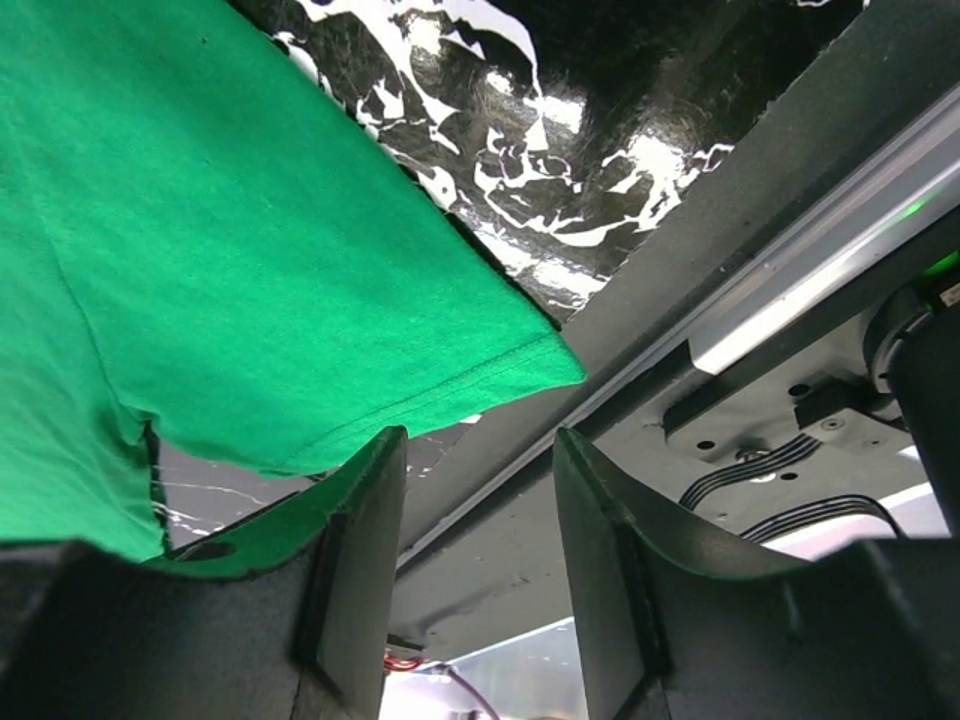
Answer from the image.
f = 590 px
<question>How far is the green cloth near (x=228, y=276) laterally from where the fingertips are?
A) left by 8 cm
B) right by 8 cm</question>
<answer>A) left by 8 cm</answer>
<question>So how far away from us is the green cloth in this picture?
A) 28 cm
B) 18 cm</question>
<answer>B) 18 cm</answer>
